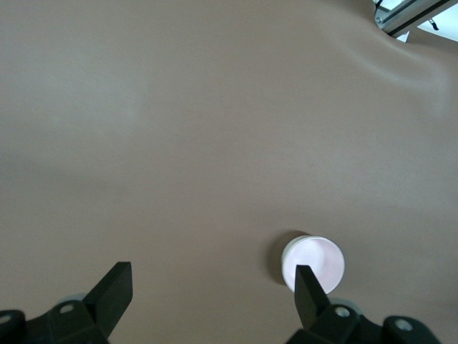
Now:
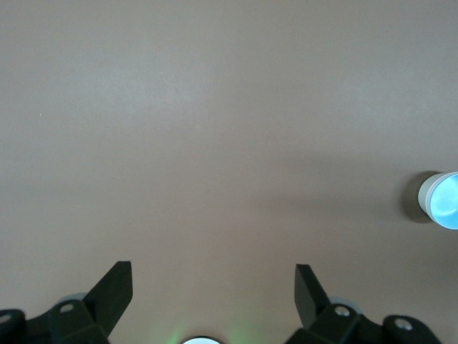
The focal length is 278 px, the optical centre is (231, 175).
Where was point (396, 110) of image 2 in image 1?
[277, 158]
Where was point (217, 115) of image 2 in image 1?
[79, 110]
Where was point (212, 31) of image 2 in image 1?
[97, 17]
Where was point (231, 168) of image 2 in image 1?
[82, 173]
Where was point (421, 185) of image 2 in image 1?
[287, 244]
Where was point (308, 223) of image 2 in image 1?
[158, 259]
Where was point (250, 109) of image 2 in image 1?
[120, 113]
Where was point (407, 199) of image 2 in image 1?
[273, 254]
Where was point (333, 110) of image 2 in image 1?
[211, 139]
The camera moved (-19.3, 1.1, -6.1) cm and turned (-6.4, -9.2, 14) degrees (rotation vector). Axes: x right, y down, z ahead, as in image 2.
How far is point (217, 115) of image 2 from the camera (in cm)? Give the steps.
Same point in image 1: (79, 110)
Lens distortion: small
With the camera's turn undone = (79, 110) rotated by (6.4, 9.2, -14) degrees = (116, 115)
Disparity in x = 116 − 217 = -101 px
Pixels from centre = 116 − 231 = -115 px
Depth = (focal length × move right − pixels from centre × move ahead) ÷ disparity = (278 × (-19.3) − (-115) × (-6.1)) ÷ (-101) = (-5365.4 − 701.5) ÷ (-101) = -6066.9 ÷ (-101) = 60.1 cm
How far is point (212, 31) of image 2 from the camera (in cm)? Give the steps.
Same point in image 1: (97, 17)
Lens distortion: small
With the camera's turn undone = (97, 17) rotated by (6.4, 9.2, -14) degrees = (105, 20)
Disparity in x = 105 − 212 = -107 px
Pixels from centre = 105 − 231 = -126 px
Depth = (focal length × move right − pixels from centre × move ahead) ÷ disparity = (278 × (-19.3) − (-126) × (-6.1)) ÷ (-107) = (-5365.4 − 768.6) ÷ (-107) = -6134 ÷ (-107) = 57.3 cm
